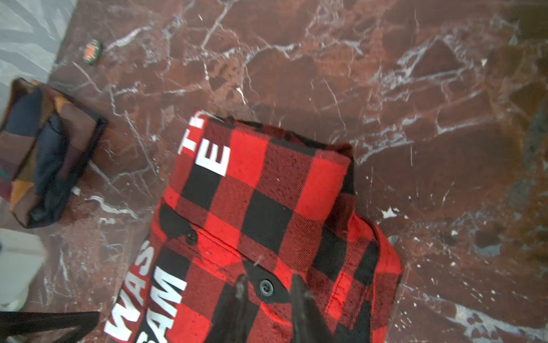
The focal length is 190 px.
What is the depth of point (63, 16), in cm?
50.6
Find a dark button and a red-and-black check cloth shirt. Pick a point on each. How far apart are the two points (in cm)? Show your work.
Dark button: pixel (265, 286), depth ≈ 15.9 cm
Red-and-black check cloth shirt: pixel (267, 220), depth ≈ 16.0 cm
Offset in the image plane ≈ 5.1 cm
Depth offset = 16.0 - 15.9 = 0.1 cm
Total distance = √(offset in the image plane² + depth offset²) = √(5.1² + 0.1²) = 5.1 cm
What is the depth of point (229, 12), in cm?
30.3
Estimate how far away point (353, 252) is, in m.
0.171
